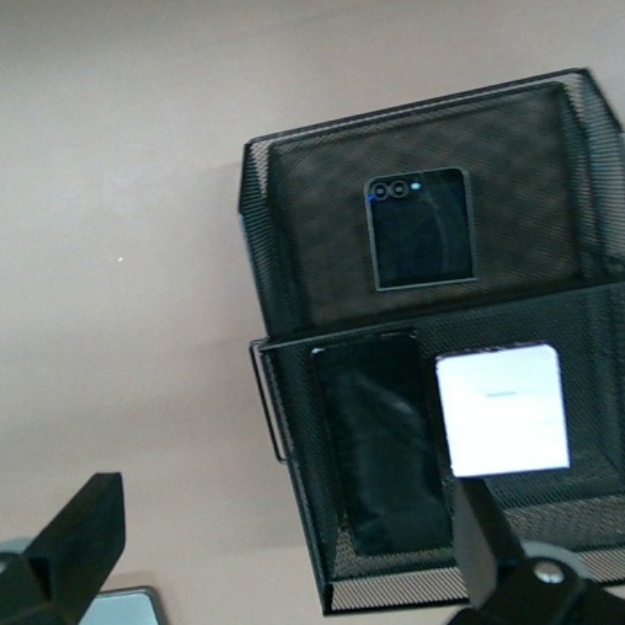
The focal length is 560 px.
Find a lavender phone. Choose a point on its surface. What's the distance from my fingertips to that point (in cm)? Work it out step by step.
Where the fingertips would meet: pixel (295, 490), depth ≈ 16.4 cm
Lavender phone: pixel (503, 412), depth ≈ 35.9 cm
Ahead = object depth - fingertip depth = 35.9 - 16.4 = 19.5 cm
Right of the fingertips ≈ 12.1 cm
Down from the fingertips ≈ 2.1 cm
Distance = √(ahead² + right² + down²) = √(19.5² + 12.1² + 2.1²) = 23.0 cm
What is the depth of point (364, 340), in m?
0.365
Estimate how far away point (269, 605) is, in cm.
56.2
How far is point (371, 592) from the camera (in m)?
0.405
